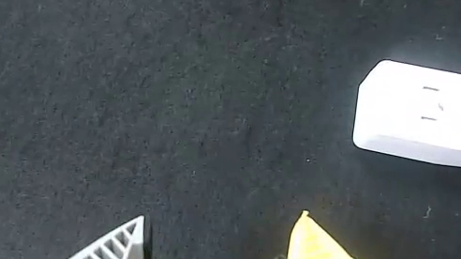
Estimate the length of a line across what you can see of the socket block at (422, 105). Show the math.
Real span ≈ 3.3 cm
Edge pixels: (413, 158), (430, 68)
Span in the image = √((430 - 413)² + (158 - 68)²) = 92 px
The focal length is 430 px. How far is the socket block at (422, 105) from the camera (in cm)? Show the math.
Distance from the camera = focal length · real span / span in the image = 430 · 3.3 / 92 = 15.4 cm
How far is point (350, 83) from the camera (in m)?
0.18
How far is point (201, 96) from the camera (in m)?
0.19
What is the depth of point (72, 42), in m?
0.21
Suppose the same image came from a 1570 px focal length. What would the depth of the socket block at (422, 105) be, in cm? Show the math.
Distance from the camera = focal length · real span / span in the image = 1570 · 3.3 / 92 = 56.3 cm
